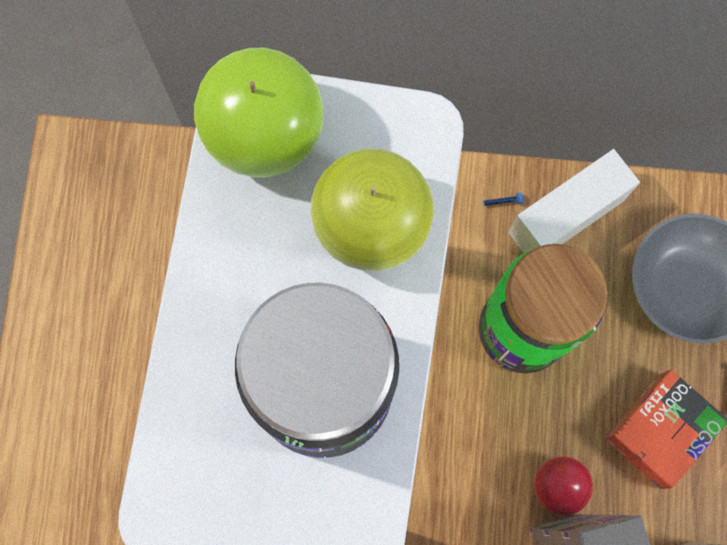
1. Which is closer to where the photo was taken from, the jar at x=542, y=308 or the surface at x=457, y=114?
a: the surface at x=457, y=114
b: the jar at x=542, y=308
a
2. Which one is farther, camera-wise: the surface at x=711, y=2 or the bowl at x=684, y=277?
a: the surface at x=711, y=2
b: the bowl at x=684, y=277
a
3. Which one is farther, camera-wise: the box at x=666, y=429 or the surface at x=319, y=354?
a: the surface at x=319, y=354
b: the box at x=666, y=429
b
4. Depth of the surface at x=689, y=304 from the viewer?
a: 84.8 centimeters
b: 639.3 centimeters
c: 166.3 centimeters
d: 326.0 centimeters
a
